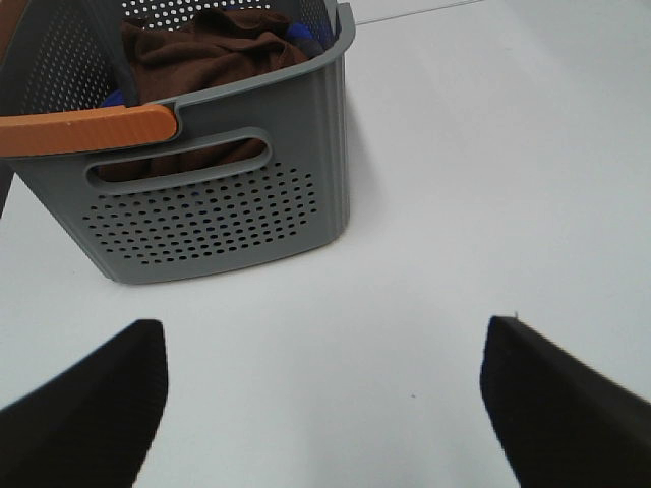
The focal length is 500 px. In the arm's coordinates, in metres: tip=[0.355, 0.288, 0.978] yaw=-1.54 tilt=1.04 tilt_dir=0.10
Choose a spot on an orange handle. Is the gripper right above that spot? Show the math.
Orange handle: at (86, 128)
Spot straight below the gripper: below the picture
Error right in the picture: about -0.144 m
Error up in the picture: about 0.176 m
Picture right, in the arm's axes = (cos(yaw), sin(yaw)) = (cos(-1.54), sin(-1.54)) = (0.031, -1.000)
Picture up, in the arm's axes = (-sin(yaw), cos(yaw)) = (1.000, 0.031)
Move = error right * picture right + error up * picture up = -0.144 * (0.031, -1.000) + 0.176 * (1.000, 0.031) = (0.172, 0.149) m
Target = tip + move = (0.355, 0.288) + (0.172, 0.149) = (0.527, 0.437) m
Length of the move = sqrt(0.172^2 + 0.149^2) = 0.228 m
Lined up (within 0.02 m)? 0.228 >= 0.02, so no
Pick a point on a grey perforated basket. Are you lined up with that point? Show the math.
Grey perforated basket: at (225, 218)
Spot straight below the gripper: below the picture
Error right in the picture: about -0.091 m
Error up in the picture: about 0.194 m
Picture right, in the arm's axes = (cos(yaw), sin(yaw)) = (cos(-1.54), sin(-1.54)) = (0.031, -1.000)
Picture up, in the arm's axes = (-sin(yaw), cos(yaw)) = (1.000, 0.031)
Move = error right * picture right + error up * picture up = -0.091 * (0.031, -1.000) + 0.194 * (1.000, 0.031) = (0.191, 0.097) m
Target = tip + move = (0.355, 0.288) + (0.191, 0.097) = (0.546, 0.385) m
Length of the move = sqrt(0.191^2 + 0.097^2) = 0.214 m
Lined up (within 0.02 m)? 0.214 >= 0.02, so no
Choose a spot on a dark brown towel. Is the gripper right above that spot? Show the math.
Dark brown towel: at (209, 56)
Spot straight below the gripper: below the picture
Error right in the picture: about -0.115 m
Error up in the picture: about 0.353 m
Picture right, in the arm's axes = (cos(yaw), sin(yaw)) = (cos(-1.54), sin(-1.54)) = (0.031, -1.000)
Picture up, in the arm's axes = (-sin(yaw), cos(yaw)) = (1.000, 0.031)
Move = error right * picture right + error up * picture up = -0.115 * (0.031, -1.000) + 0.353 * (1.000, 0.031) = (0.349, 0.126) m
Target = tip + move = (0.355, 0.288) + (0.349, 0.126) = (0.704, 0.414) m
Length of the move = sqrt(0.349^2 + 0.126^2) = 0.371 m
Lined up (within 0.02 m)? 0.371 >= 0.02, so no
